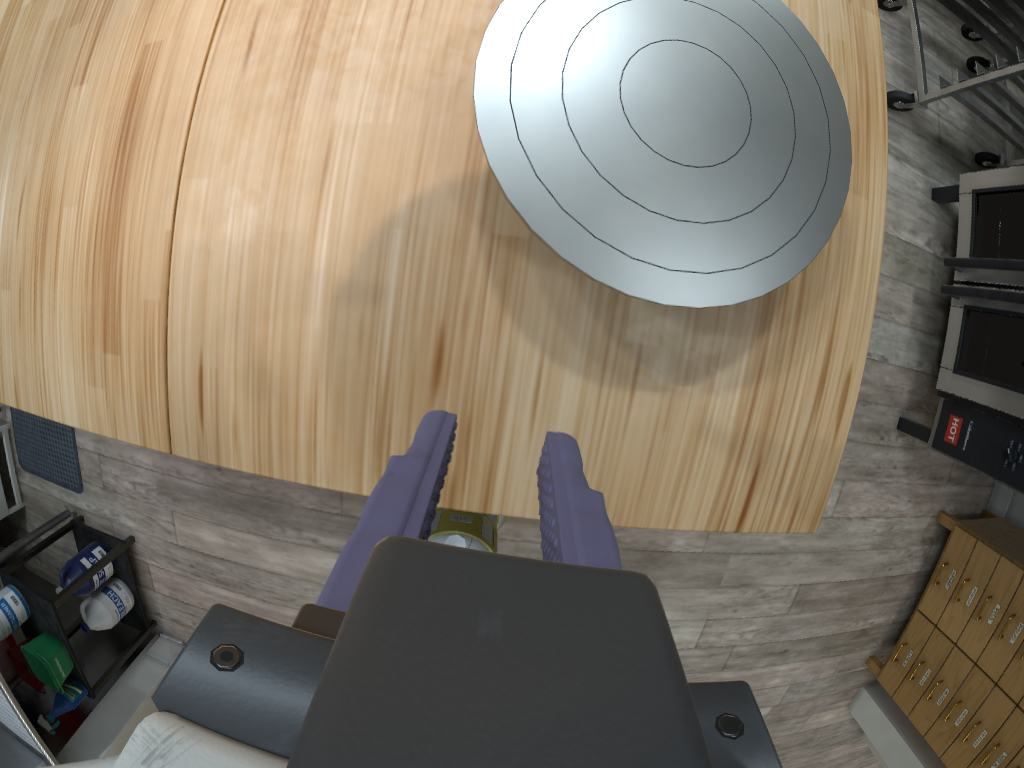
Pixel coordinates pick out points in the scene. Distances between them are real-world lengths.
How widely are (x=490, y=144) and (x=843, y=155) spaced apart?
277mm

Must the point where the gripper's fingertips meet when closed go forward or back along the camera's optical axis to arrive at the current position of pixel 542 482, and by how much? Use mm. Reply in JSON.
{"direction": "back", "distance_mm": 20}

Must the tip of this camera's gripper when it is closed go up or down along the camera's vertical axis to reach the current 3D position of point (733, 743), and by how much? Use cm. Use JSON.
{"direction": "down", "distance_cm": 2.7}

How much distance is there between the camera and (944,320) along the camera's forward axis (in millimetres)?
1335

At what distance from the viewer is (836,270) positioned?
0.419 m

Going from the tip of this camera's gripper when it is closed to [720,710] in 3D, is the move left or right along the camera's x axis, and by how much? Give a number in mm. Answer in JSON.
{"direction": "right", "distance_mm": 34}

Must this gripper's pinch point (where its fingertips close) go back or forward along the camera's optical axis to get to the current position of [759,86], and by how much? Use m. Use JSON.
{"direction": "forward", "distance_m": 0.109}

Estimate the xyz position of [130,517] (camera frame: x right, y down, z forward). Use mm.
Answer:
(-1534, 537, 1451)

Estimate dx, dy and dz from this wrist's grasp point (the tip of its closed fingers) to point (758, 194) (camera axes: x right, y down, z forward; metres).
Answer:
(0.182, -0.157, 0.127)

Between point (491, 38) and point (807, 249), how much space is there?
0.898 feet

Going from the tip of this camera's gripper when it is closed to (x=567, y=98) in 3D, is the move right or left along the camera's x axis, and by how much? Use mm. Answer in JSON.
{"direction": "right", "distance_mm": 42}

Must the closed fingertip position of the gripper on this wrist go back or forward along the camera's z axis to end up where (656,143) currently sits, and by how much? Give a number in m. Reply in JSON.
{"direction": "forward", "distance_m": 0.120}

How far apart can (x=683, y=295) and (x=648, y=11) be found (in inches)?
8.46

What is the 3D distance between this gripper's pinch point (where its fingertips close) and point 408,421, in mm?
294

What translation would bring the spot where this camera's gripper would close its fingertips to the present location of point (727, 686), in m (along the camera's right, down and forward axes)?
(0.037, 0.024, -0.111)

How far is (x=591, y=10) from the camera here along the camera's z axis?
0.265 metres

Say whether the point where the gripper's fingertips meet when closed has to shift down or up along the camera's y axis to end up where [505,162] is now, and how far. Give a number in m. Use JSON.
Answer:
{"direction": "up", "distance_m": 0.165}

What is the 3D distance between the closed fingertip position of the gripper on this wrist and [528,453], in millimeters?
291

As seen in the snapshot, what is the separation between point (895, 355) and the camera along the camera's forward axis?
1.361 meters

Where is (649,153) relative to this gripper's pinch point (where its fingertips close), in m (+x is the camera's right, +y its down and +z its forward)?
(0.097, -0.176, 0.122)
